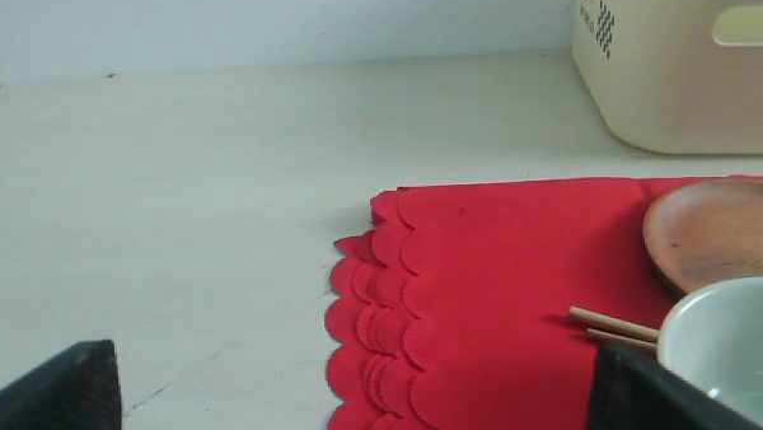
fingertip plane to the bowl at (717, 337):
5.1 inches
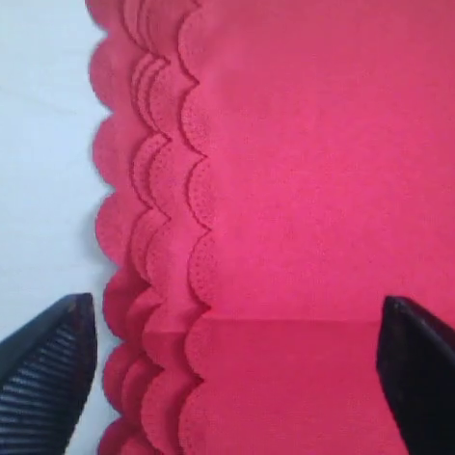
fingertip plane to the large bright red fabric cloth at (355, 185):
4.7 inches
